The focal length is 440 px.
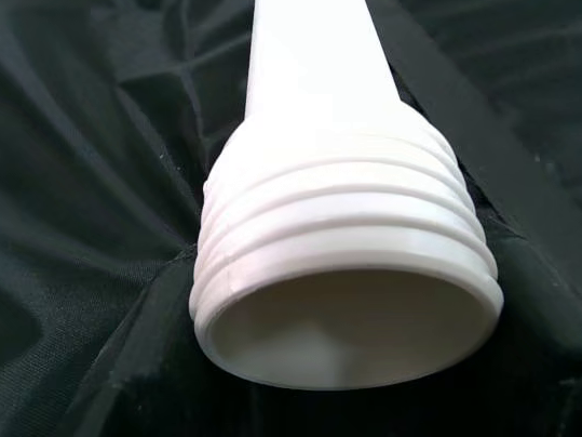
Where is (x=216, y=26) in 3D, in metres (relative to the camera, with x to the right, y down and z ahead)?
(-0.026, -0.067, 0.153)

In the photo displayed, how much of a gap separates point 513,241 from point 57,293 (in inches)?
3.47

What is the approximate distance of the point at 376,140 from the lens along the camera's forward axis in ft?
0.206

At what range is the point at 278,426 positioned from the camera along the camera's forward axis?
0.078 meters

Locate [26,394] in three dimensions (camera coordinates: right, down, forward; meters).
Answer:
(-0.049, 0.033, 0.083)

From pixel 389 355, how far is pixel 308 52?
6.8 cm

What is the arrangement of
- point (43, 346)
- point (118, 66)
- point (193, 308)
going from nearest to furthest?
point (193, 308), point (43, 346), point (118, 66)

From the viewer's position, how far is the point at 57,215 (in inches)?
4.20

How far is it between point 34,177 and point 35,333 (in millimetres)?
44

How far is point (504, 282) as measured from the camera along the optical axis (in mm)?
63

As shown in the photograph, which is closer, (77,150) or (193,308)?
(193,308)

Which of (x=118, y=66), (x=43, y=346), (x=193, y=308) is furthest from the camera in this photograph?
(x=118, y=66)

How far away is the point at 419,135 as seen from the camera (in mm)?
67

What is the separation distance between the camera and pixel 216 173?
72 mm

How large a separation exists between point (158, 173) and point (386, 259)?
0.077 meters

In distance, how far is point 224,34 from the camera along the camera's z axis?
0.490 ft

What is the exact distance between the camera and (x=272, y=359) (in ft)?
0.239

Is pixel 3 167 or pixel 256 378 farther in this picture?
pixel 3 167

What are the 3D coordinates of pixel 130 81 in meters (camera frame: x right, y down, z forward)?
(-0.047, -0.040, 0.128)

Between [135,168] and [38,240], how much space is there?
0.094 feet

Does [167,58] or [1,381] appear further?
[167,58]

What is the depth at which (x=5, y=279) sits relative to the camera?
3.68 inches

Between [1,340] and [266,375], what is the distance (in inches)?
2.17
